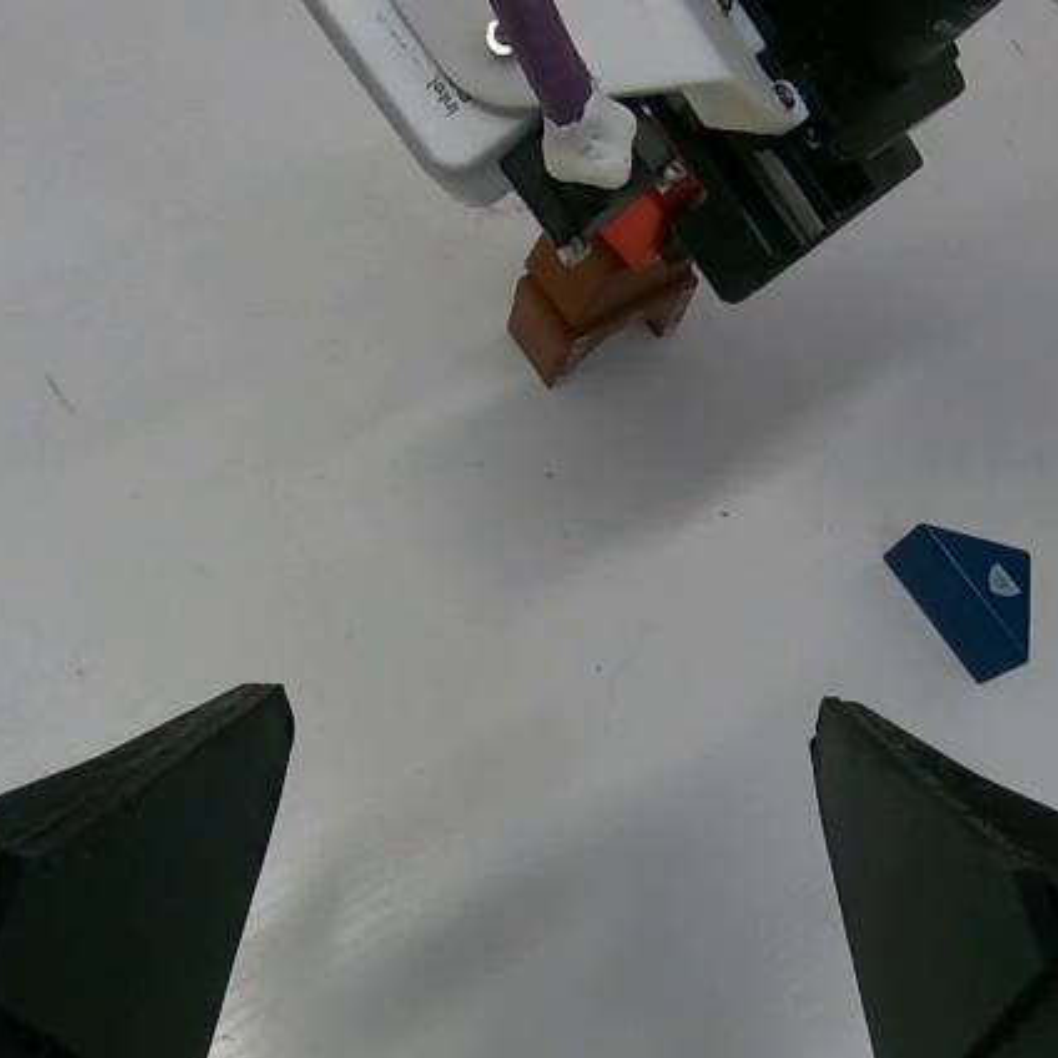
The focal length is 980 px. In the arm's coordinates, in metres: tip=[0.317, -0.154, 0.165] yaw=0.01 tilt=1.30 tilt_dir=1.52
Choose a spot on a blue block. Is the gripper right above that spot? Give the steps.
Blue block: pixel (969, 585)
Where the gripper would land: (461, 868)
Error right in the picture ≈ 0.160 m
Error up in the picture ≈ 0.092 m
Picture right, in the arm's axes = (cos(yaw), sin(yaw)) = (cos(0.01), sin(0.01)) = (1.000, 0.010)
Picture up, in the arm's axes = (-sin(yaw), cos(yaw)) = (-0.010, 1.000)
Move = error right × picture right + error up × picture up = 0.160 × (1.000, 0.010) + 0.092 × (-0.010, 1.000) = (0.159, 0.094) m
Goal = tip + move = (0.317, -0.154) + (0.159, 0.094) = (0.476, -0.060) m
Distance to move = √(0.159² + 0.094²) = 0.185 m
Lined up (within 0.02 m)? 0.185 ≥ 0.02, so no
